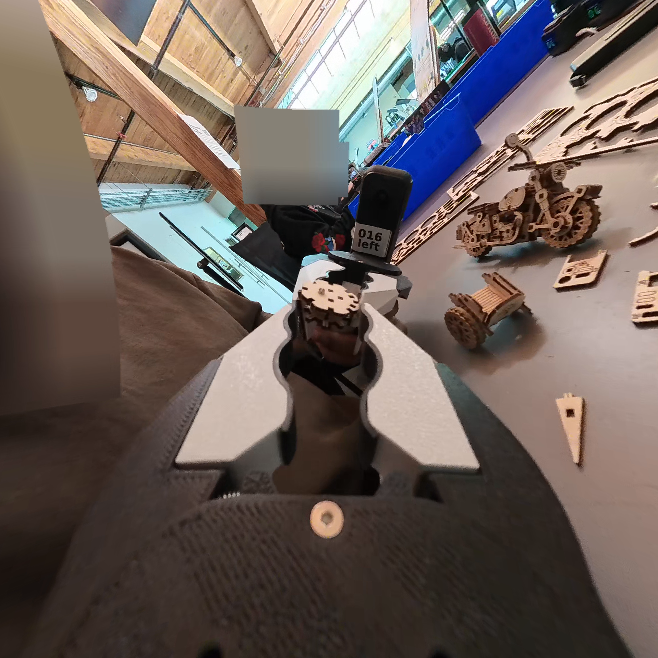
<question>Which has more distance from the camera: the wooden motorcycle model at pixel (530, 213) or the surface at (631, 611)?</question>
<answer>I think the wooden motorcycle model at pixel (530, 213).</answer>
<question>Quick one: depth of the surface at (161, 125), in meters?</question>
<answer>Depth: 1.723m.</answer>
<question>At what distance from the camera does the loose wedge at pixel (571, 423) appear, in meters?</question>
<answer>It's about 0.129m away.</answer>
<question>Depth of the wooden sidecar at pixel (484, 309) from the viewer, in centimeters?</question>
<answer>Close to 18.9cm.</answer>
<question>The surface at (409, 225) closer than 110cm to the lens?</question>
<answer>yes</answer>
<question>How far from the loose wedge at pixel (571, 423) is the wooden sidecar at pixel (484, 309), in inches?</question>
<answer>About 3.3in.</answer>
